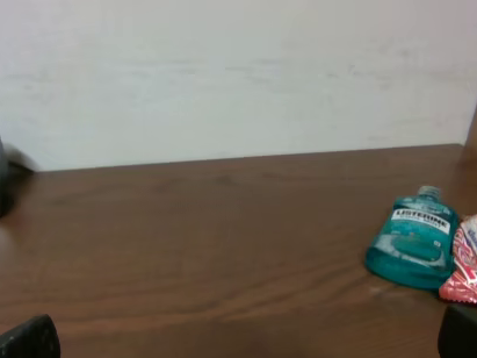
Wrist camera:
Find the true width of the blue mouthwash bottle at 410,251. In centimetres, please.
6.9 cm
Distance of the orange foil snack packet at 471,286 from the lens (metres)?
0.327 m
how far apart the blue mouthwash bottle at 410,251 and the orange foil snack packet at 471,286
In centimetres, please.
5.8 cm
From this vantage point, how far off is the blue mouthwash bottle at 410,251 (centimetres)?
35.7 cm
